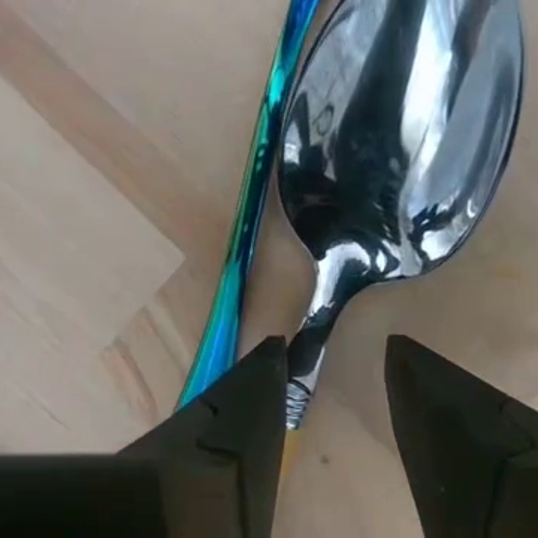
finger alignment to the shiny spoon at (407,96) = right by 1 centimeter, then up by 5 centimeters
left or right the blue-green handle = left
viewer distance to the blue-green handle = 12 centimeters
